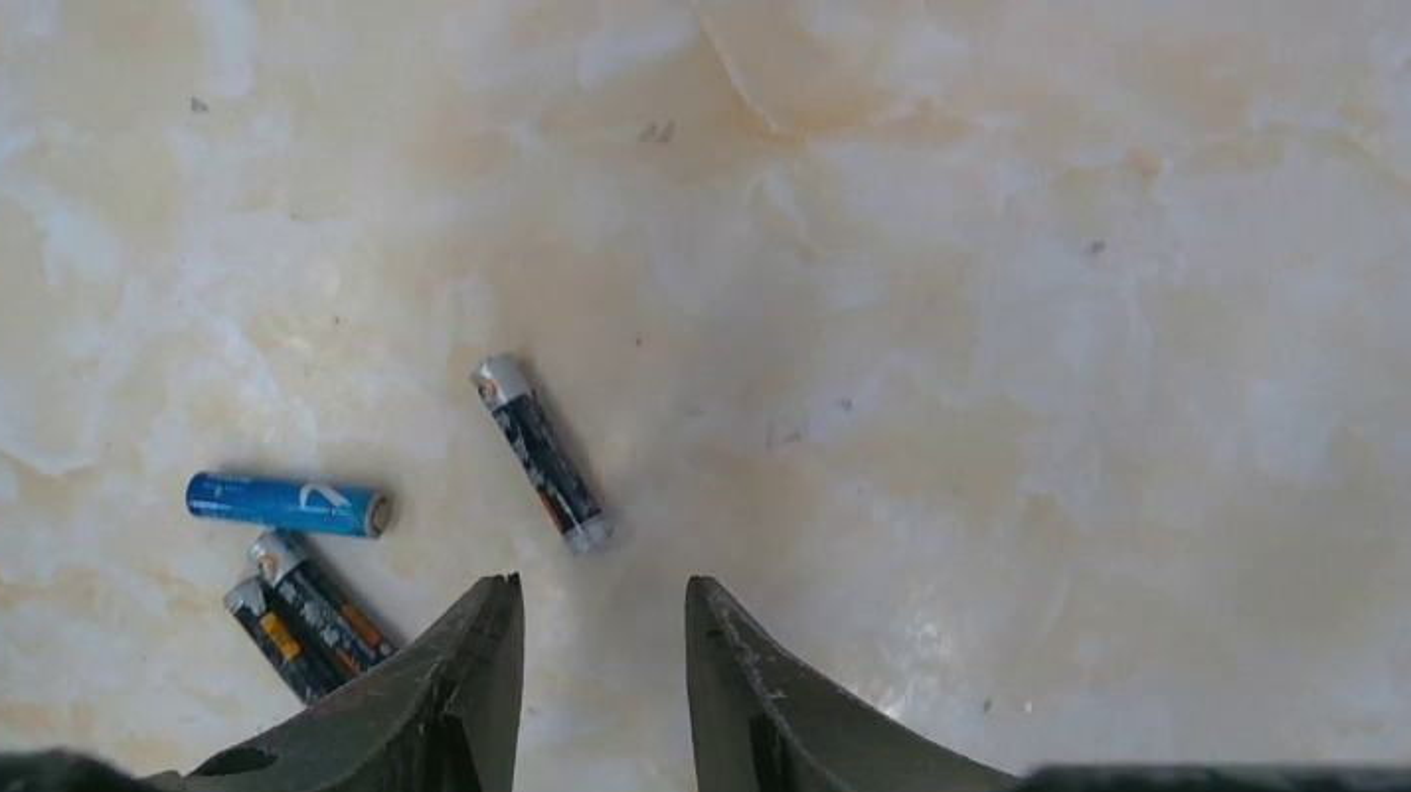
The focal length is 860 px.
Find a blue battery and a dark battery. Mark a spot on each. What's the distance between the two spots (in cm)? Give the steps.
Blue battery: pixel (297, 504), depth ≈ 17.7 cm
Dark battery: pixel (500, 380), depth ≈ 17.3 cm
Gap in the image plane ≈ 5.0 cm
Depth gap = 17.7 − 17.3 = 0.4 cm
Total distance = √(gap in the image plane² + depth gap²) = √(5.0² + 0.4²) = 5.0 cm
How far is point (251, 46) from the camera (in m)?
0.18
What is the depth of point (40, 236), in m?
0.19
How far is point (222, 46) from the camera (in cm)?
18.4
